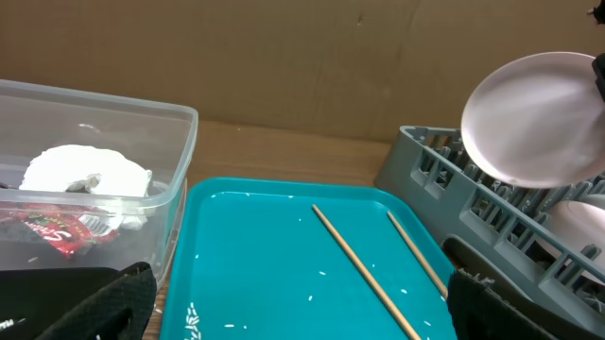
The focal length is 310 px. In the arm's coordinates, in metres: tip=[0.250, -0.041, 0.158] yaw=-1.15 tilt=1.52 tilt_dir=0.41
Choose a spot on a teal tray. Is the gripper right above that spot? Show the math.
Teal tray: pixel (267, 282)
Spot straight below the gripper: below the picture
Error right in the picture: about 0.004 m
Error up in the picture: about 0.136 m
Picture right, in the arm's axes = (cos(yaw), sin(yaw)) = (cos(-1.15), sin(-1.15)) = (0.408, -0.913)
Picture up, in the arm's axes = (-sin(yaw), cos(yaw)) = (0.913, 0.408)
Move = error right * picture right + error up * picture up = 0.004 * (0.408, -0.913) + 0.136 * (0.913, 0.408) = (0.126, 0.052) m
New position = tip + move = (0.250, -0.041) + (0.126, 0.052) = (0.376, 0.011) m
Length of the move = sqrt(0.126^2 + 0.052^2) = 0.136 m
Lined up (within 0.02 m)? 0.136 >= 0.02, so no
